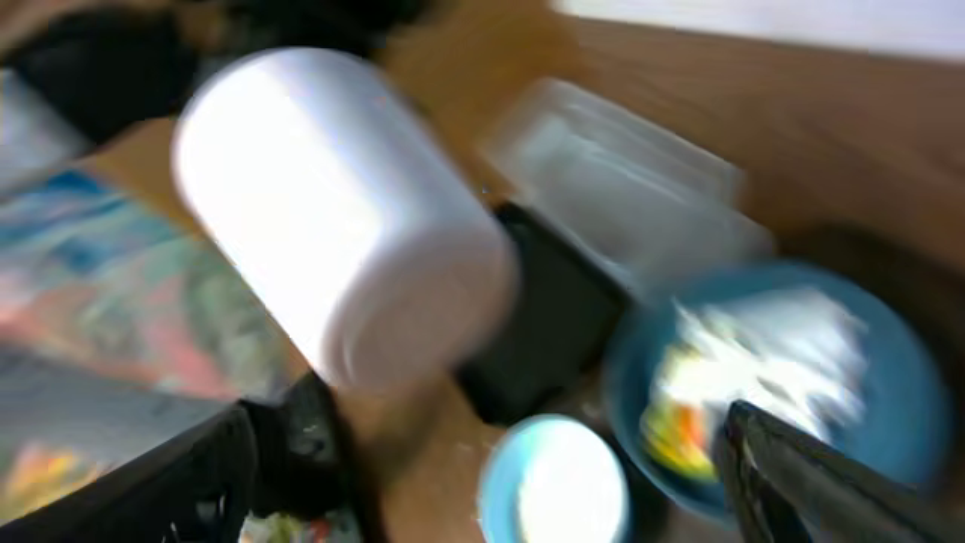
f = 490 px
Current distance from fingertips to the tissue at (769, 340)?
About 36.4 centimetres.
